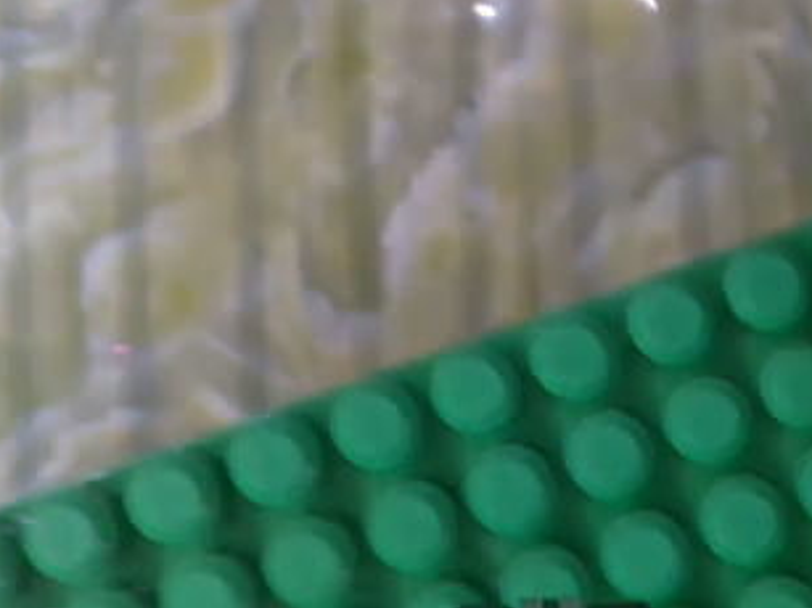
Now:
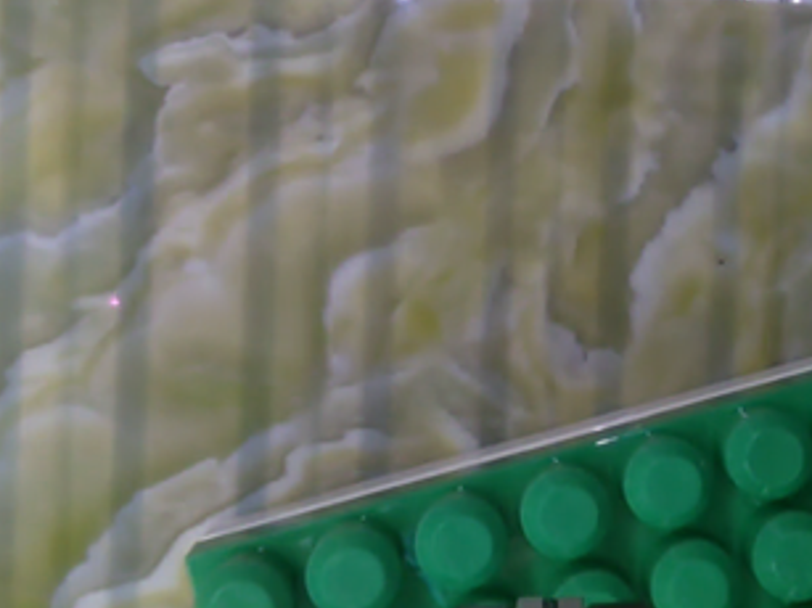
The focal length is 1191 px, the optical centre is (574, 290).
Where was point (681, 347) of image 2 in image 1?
[436, 304]
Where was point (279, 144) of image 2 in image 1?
[27, 137]
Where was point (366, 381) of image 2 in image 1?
[126, 361]
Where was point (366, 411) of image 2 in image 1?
[127, 389]
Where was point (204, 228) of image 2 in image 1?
out of view
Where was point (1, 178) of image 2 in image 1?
out of view
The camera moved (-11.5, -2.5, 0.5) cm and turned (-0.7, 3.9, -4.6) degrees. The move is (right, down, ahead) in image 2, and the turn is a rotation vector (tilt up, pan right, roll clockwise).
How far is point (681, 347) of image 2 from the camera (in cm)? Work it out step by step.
Same point in image 1: (436, 304)
Lens distortion: small
Corrected for the turn = (436, 304) rotated by (0.7, -3.9, 4.6) degrees = (353, 275)
Shift in x = 353 - 681 = -328 px
Pixels from centre = 353 - 574 = -221 px
Depth = (focal length * move right - pixels from centre * move ahead) / shift = (1191 * (-11.5) - (-221) * 0.5) / (-328) = (-13696.5 - (-110.5)) / (-328) = -13586 / (-328) = 41.4 cm
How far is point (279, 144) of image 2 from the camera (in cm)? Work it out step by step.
Same point in image 1: (27, 137)
Lens distortion: small
Corrected for the turn = (27, 137) rotated by (0.7, -3.9, 4.6) degrees = (-60, 68)
Shift in x = -60 - 279 = -339 px
Pixels from centre = -60 - 574 = -634 px
Depth = (focal length * move right - pixels from centre * move ahead) / shift = (1191 * (-11.5) - (-634) * 0.5) / (-339) = (-13696.5 - (-317)) / (-339) = -13379.5 / (-339) = 39.5 cm
